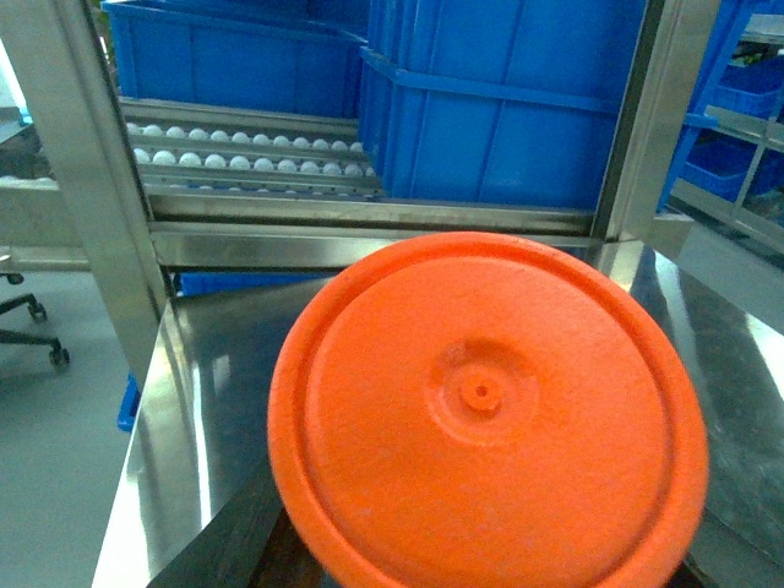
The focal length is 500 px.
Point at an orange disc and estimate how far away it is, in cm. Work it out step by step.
Pixel: (485, 422)
Edge pixels: (270, 410), (698, 410)
Size in the image = 698 - 270 = 428 px
Real size ~ 5.6 cm
Distance from the camera = focal length * real size / size in the image = 500 * 5.6 / 428 = 6.5 cm
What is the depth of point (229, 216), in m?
0.591
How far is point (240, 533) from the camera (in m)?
0.064
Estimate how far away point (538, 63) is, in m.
0.622
